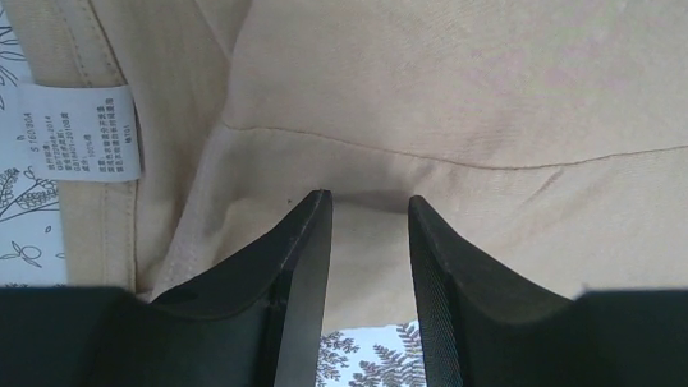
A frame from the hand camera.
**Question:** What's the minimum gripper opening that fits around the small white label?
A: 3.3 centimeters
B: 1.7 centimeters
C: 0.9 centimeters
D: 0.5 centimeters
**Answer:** A

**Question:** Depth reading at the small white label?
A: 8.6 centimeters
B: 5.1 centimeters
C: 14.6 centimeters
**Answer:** C

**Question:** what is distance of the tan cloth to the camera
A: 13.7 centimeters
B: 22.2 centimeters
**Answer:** A

